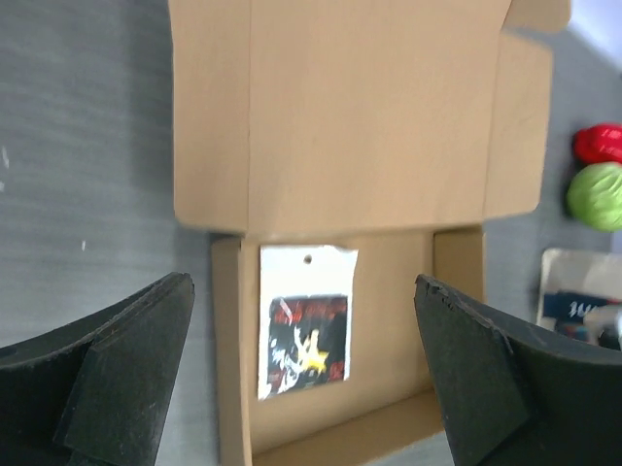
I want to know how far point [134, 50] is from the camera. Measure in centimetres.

Approx. 26.1 centimetres

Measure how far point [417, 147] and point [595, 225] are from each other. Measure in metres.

Approx. 0.404 metres

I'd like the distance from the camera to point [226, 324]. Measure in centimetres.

Approx. 27.6 centimetres

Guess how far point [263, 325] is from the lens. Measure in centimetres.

Approx. 31.2 centimetres

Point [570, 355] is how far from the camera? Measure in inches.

Approx. 2.6 inches

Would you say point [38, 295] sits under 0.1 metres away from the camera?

No

